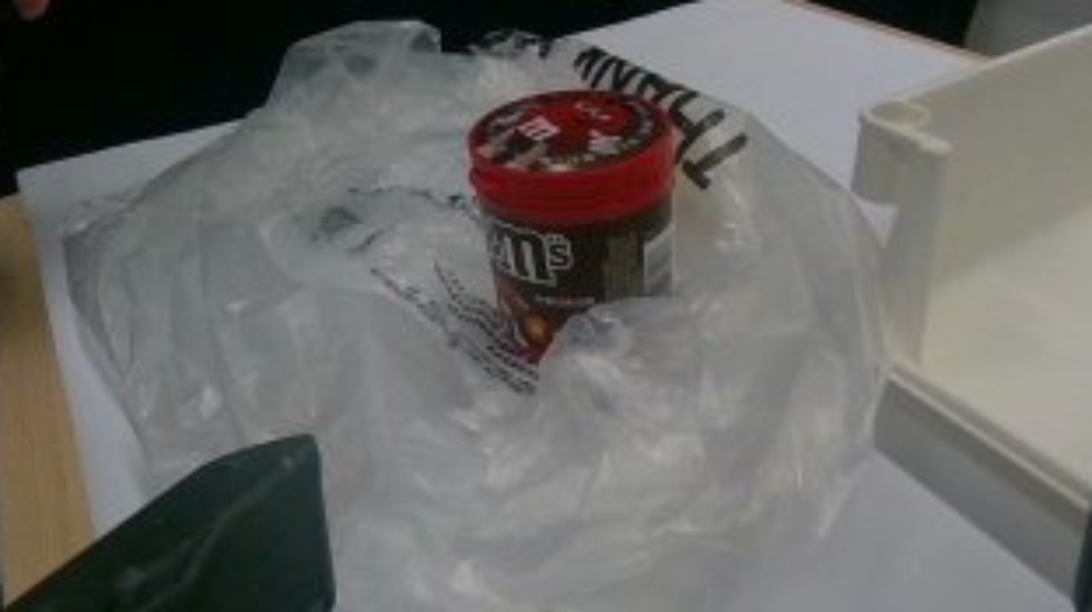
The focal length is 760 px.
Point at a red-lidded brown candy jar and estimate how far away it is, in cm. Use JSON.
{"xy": [575, 204], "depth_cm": 22.0}
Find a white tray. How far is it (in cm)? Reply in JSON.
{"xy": [911, 190], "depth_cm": 20.7}
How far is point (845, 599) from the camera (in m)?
0.195
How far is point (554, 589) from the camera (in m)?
0.165
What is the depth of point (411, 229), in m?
0.299
